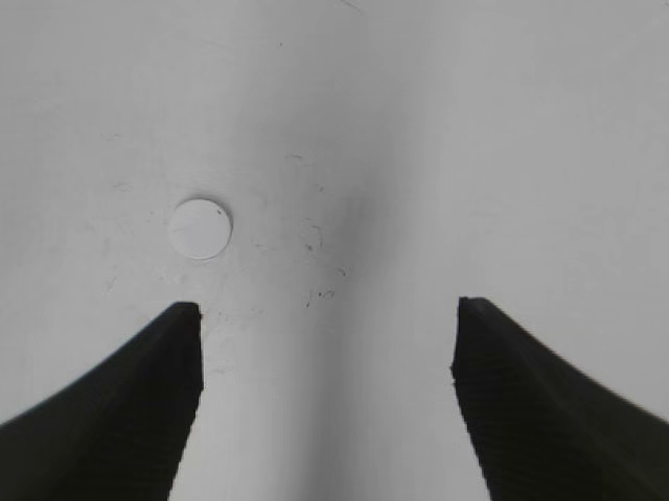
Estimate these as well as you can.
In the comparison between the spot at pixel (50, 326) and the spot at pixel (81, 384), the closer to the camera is the spot at pixel (81, 384).
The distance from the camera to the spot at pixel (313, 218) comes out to 14 inches.
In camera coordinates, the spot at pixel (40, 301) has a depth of 12 inches.
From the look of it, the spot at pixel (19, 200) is 12 inches from the camera.
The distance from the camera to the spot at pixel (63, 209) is 13 inches.
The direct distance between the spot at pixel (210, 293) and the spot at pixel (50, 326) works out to 4 inches.
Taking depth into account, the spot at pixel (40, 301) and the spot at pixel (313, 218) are 7 inches apart.
